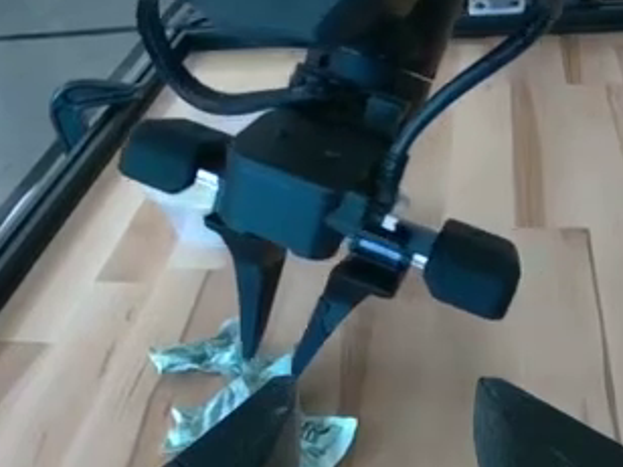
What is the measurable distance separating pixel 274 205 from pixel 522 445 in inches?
6.42

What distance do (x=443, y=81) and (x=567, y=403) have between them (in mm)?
333

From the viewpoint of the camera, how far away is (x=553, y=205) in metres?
0.414

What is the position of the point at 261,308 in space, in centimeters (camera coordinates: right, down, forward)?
(-2.4, 3.8, 32.5)

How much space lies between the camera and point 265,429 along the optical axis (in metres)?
0.082

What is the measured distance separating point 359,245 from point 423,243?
28 mm

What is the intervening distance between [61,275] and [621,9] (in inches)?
19.92

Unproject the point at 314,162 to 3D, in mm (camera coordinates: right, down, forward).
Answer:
(1, -25, 237)

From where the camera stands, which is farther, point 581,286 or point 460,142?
point 460,142

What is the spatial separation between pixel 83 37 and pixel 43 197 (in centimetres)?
290.9

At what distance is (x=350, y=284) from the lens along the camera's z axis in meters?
0.287

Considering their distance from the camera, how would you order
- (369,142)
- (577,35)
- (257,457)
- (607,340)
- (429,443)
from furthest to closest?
(577,35)
(607,340)
(429,443)
(369,142)
(257,457)

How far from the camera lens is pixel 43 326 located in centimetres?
39.6

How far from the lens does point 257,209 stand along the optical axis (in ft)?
0.786

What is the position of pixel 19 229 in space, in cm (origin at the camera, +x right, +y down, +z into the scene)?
(-19.9, -0.2, 45.3)

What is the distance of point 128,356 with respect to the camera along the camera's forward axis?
14.40 inches

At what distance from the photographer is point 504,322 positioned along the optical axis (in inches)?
13.58

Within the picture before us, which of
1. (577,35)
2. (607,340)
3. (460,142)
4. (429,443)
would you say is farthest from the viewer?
(577,35)

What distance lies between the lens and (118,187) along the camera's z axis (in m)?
0.506

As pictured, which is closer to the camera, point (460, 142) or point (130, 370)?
point (130, 370)

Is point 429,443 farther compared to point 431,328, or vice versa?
point 431,328

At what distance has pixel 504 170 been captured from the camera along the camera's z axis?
0.450 metres

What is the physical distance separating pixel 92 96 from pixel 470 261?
414mm
